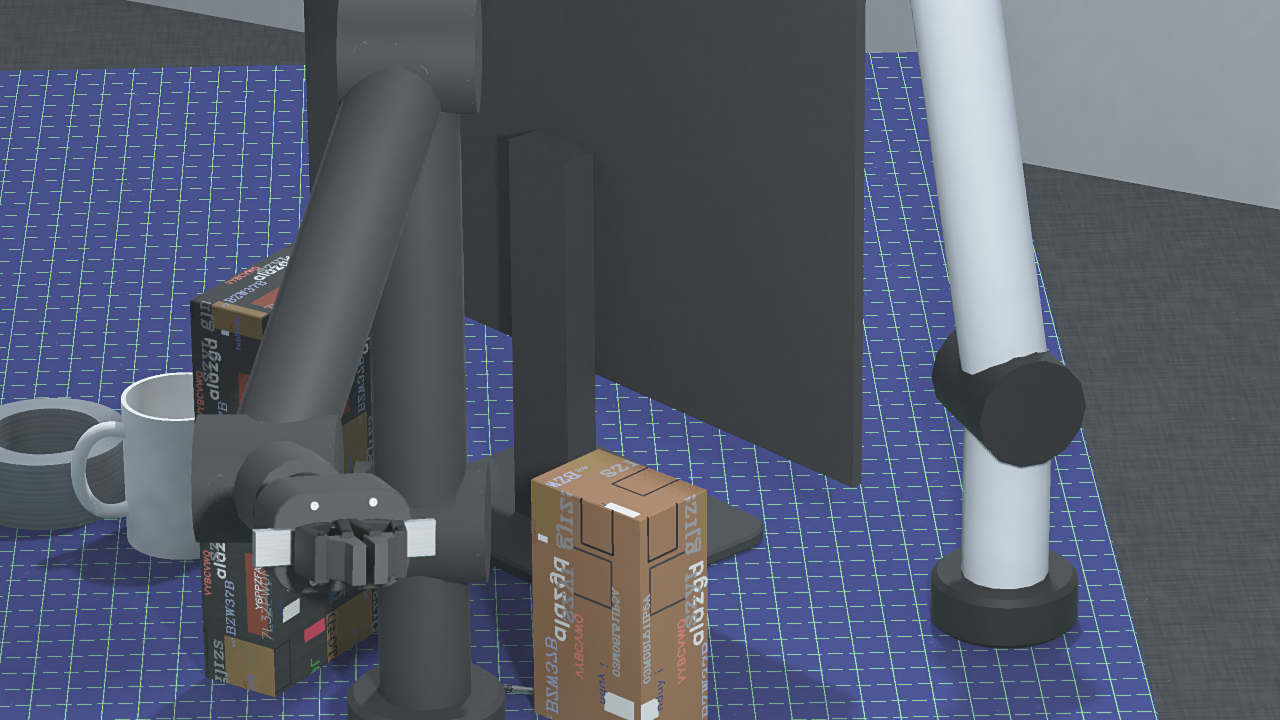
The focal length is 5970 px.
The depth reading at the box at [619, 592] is 3.69 m.
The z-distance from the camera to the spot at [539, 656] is 3.76 m.
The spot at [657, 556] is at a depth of 3.68 m.
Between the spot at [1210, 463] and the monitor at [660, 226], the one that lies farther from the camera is the spot at [1210, 463].
